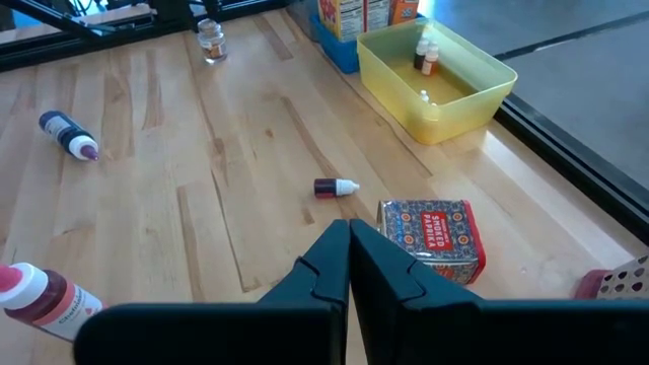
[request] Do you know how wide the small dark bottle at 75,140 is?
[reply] 3.0 cm
